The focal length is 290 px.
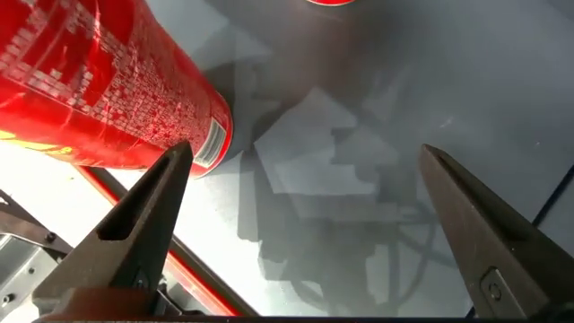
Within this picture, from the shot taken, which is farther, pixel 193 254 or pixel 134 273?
pixel 193 254

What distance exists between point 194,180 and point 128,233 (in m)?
0.121

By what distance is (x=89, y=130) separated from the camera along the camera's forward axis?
87 millimetres

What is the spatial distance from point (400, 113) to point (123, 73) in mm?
185

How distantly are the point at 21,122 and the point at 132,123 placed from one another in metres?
0.032

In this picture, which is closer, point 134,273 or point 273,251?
point 134,273

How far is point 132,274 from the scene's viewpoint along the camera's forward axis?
73mm

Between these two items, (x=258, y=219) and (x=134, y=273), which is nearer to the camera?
(x=134, y=273)

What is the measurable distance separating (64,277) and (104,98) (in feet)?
0.158

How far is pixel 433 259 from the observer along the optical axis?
193mm

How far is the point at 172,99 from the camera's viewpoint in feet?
0.380

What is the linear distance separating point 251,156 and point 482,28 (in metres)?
0.210

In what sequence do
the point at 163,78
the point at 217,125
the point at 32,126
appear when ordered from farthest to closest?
the point at 217,125 > the point at 163,78 > the point at 32,126

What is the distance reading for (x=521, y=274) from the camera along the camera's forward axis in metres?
0.067

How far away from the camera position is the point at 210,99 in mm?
162

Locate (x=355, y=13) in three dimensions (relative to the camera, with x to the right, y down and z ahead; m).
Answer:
(0.056, -0.117, 0.232)

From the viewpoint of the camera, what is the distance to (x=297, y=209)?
0.199 meters

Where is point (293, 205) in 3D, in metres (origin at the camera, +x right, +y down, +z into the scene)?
(0.006, 0.030, 0.199)

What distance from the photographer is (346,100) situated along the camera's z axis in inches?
8.52

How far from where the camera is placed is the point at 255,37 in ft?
0.742

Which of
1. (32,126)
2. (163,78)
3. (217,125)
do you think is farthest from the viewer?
(217,125)

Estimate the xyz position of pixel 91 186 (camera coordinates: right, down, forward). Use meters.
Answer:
(-0.138, 0.018, 0.209)

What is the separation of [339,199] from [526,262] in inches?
5.25
